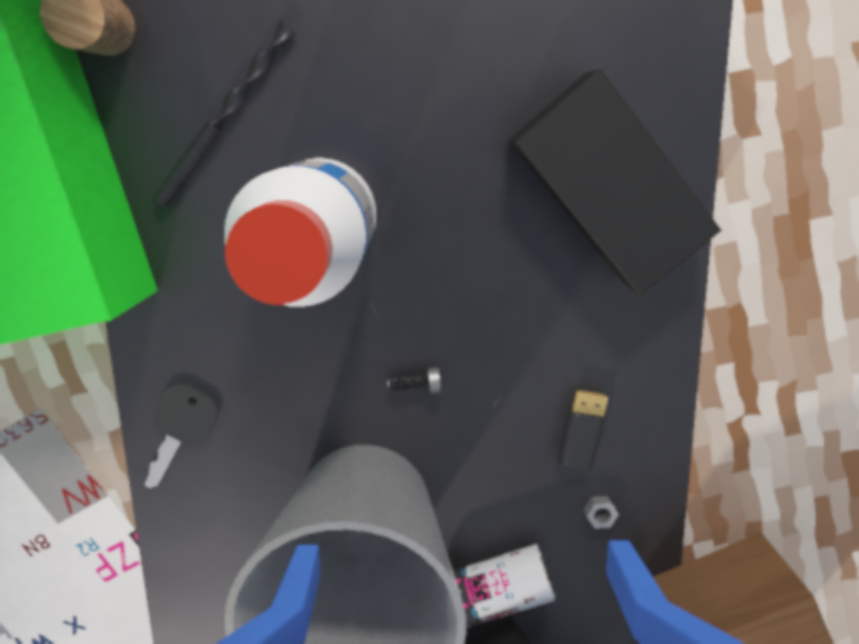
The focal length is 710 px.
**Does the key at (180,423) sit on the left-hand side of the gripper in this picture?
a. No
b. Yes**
b

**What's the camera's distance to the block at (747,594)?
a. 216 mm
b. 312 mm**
b

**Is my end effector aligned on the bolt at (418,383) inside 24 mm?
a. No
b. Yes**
b

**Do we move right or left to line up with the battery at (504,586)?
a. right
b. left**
a

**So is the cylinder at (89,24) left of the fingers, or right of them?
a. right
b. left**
b

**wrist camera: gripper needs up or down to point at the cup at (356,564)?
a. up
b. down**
b

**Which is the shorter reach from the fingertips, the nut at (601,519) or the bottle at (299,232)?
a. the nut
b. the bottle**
b

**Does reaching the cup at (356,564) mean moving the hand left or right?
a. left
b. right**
a

